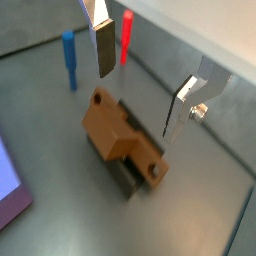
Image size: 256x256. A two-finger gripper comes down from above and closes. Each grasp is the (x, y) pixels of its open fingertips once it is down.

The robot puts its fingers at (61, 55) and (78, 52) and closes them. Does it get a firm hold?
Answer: Yes

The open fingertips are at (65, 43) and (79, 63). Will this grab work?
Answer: Yes

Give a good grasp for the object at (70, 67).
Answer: [[58, 54], [81, 53]]

